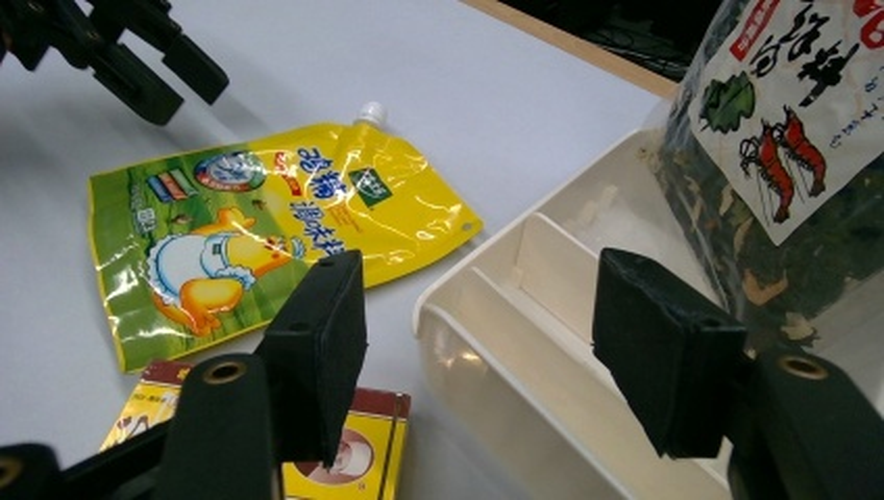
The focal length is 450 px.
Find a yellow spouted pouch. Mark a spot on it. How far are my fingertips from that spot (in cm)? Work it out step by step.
Where the fingertips would meet: pixel (477, 276), depth ≈ 11.2 cm
Yellow spouted pouch: pixel (215, 221), depth ≈ 25.6 cm
Forward = object depth - fingertip depth = 25.6 - 11.2 = 14.4 cm
Right of the fingertips ≈ -13.6 cm
Down from the fingertips ≈ -2.2 cm
Total distance = √(forward² + right² + down²) = √(14.4² + (-13.6)² + (-2.2)²) = 19.9 cm
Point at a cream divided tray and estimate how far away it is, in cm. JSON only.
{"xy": [528, 346], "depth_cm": 20.1}
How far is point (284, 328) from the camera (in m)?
0.070
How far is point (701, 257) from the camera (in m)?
0.229
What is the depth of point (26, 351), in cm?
22.6
